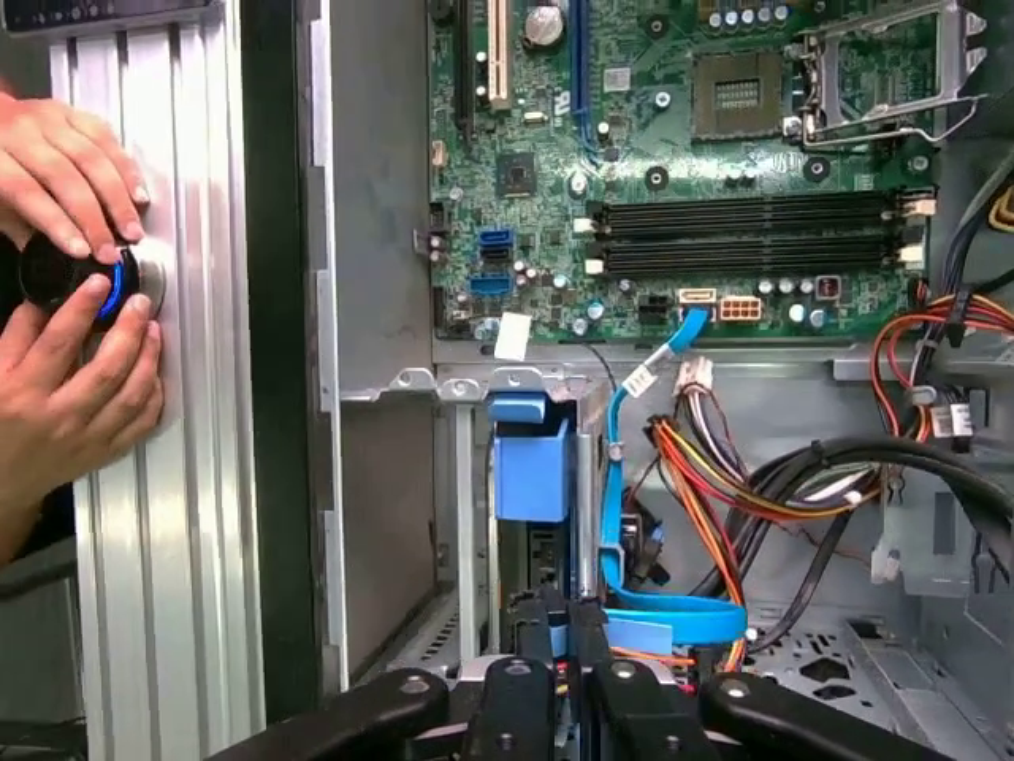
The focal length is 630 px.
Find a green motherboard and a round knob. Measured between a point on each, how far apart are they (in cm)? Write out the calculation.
Green motherboard: at (625, 181), depth: about 31.9 cm
Round knob: at (51, 276), depth: about 37.4 cm
Difference in the image plane: about 33.7 cm
Depth difference = 37.4 - 31.9 = 5.5 cm
Straight-line distance = sqrt(difference in the image plane^2 + depth difference^2) = sqrt(33.7^2 + 5.5^2) = 34.1 cm
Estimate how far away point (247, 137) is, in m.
0.19
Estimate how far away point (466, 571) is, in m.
0.20
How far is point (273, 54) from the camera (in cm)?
18.8
